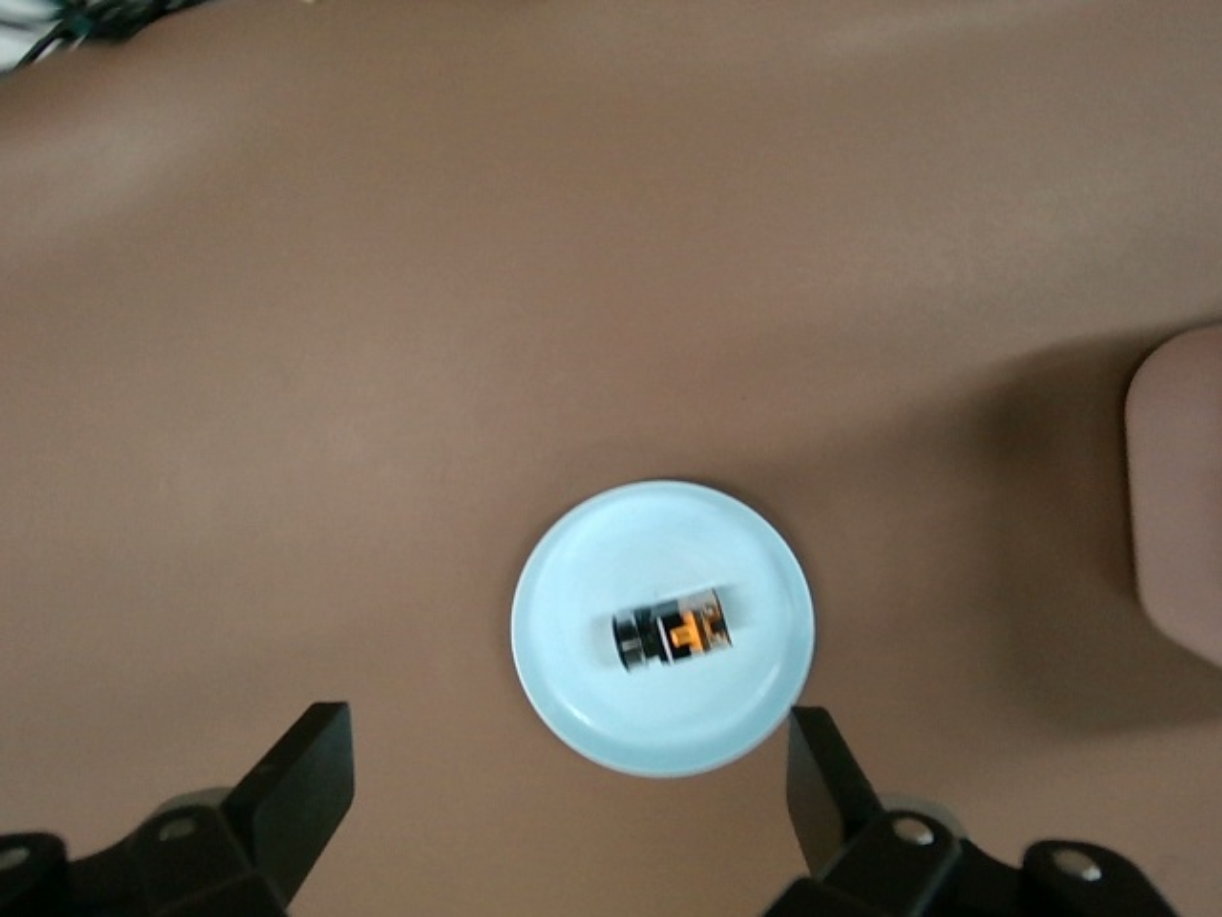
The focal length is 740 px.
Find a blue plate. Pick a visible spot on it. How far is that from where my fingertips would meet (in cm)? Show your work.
Where the fingertips would meet: pixel (570, 746), depth ≈ 16.4 cm
Blue plate: pixel (646, 543), depth ≈ 46.2 cm
Ahead = object depth - fingertip depth = 46.2 - 16.4 = 29.8 cm
Right of the fingertips ≈ 2.9 cm
Down from the fingertips ≈ -1.5 cm
Distance = sqrt(ahead^2 + right^2 + down^2) = sqrt(29.8^2 + 2.9^2 + (-1.5)^2) = 30.0 cm
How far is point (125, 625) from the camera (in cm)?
47.3
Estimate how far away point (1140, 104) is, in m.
0.44
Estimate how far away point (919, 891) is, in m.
0.09
